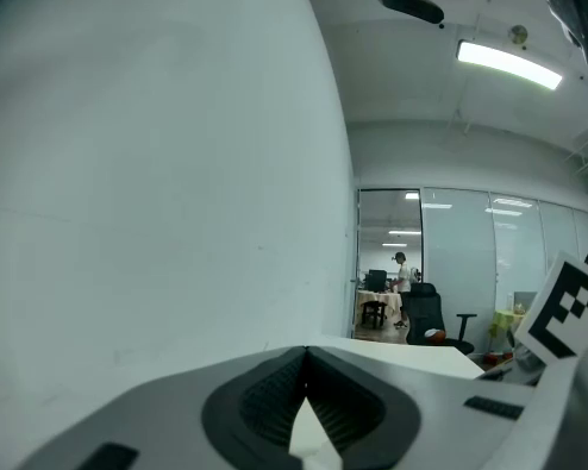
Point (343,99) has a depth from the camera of two hundred six centimetres.
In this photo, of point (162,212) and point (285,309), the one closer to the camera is point (162,212).
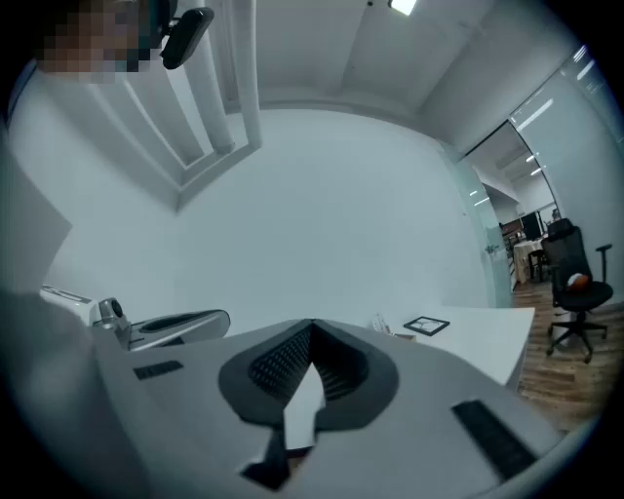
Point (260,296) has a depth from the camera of sixty-five centimetres.
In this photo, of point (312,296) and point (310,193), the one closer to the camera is point (312,296).
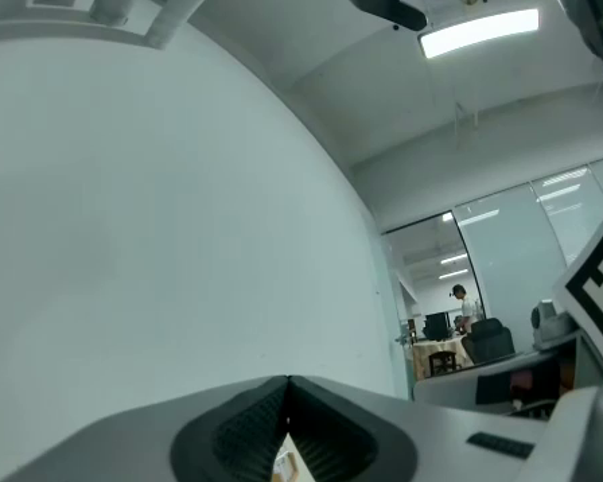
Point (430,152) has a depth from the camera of two hundred twenty-eight centimetres.
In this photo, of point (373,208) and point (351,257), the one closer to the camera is point (351,257).
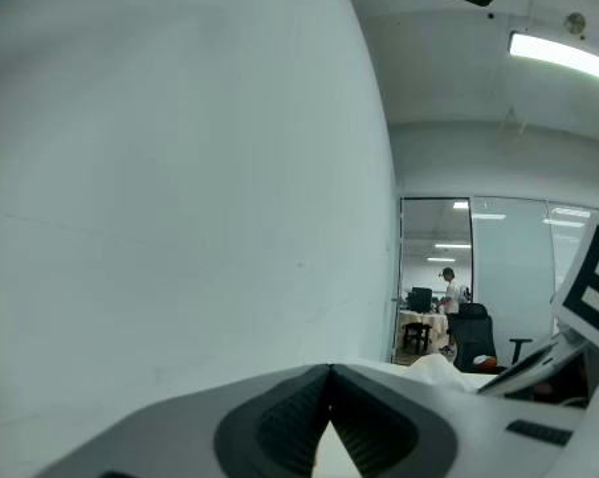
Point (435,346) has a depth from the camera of two hundred seventy-one centimetres.
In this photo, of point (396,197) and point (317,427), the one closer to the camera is point (317,427).
